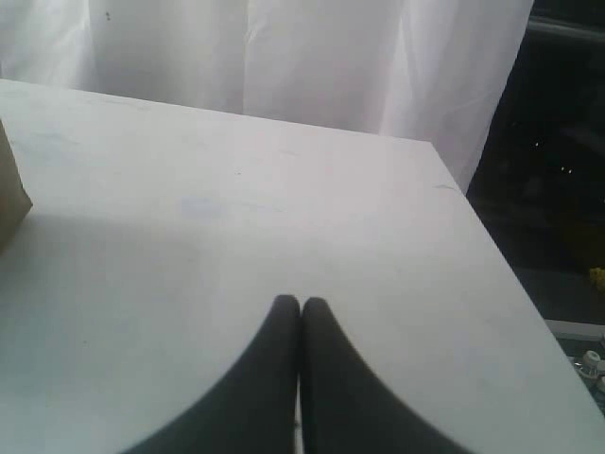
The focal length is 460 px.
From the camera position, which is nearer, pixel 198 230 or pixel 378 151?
pixel 198 230

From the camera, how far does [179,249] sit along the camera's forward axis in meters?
0.40

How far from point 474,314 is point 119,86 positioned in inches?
24.65

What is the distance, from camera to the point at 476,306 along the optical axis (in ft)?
1.28

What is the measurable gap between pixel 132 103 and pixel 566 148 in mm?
1364

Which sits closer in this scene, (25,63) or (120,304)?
(120,304)

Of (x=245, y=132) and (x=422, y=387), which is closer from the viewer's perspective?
(x=422, y=387)

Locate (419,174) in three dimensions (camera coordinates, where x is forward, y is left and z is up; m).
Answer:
(0.584, -0.147, 0.041)

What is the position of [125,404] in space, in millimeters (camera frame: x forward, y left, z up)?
(274, 103, -115)

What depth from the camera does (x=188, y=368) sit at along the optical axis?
0.30 m

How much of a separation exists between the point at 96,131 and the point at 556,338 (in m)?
0.53

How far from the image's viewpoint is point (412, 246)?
0.45 metres

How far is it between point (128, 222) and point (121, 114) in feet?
0.82

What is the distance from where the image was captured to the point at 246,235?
42.5 centimetres

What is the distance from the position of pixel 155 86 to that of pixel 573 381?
2.193 ft

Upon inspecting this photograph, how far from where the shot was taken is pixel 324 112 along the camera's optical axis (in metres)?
0.76

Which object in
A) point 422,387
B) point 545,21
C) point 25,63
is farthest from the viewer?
point 545,21

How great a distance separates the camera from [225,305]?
34.9 centimetres

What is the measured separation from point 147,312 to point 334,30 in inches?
20.23

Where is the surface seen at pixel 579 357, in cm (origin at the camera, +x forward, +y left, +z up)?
(38.2, -22.6, -12.3)

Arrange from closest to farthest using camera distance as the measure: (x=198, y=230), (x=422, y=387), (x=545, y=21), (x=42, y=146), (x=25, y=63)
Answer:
1. (x=422, y=387)
2. (x=198, y=230)
3. (x=42, y=146)
4. (x=25, y=63)
5. (x=545, y=21)

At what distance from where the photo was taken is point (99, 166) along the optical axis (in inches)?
19.54

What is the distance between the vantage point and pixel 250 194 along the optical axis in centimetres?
48.4
